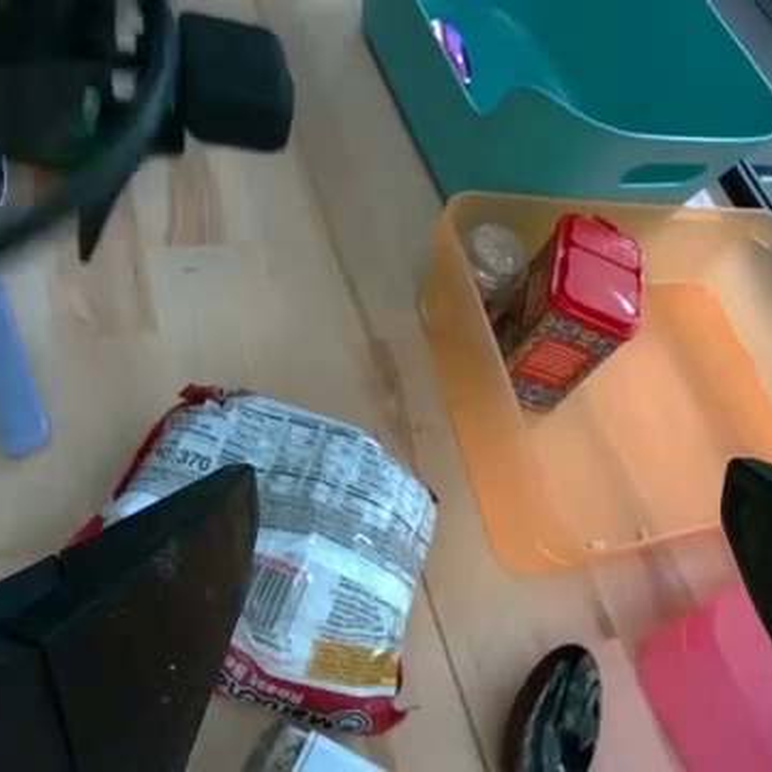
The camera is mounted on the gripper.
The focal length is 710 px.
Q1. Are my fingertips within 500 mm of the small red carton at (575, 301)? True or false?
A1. True

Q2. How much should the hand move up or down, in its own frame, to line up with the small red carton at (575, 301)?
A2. 22 mm down

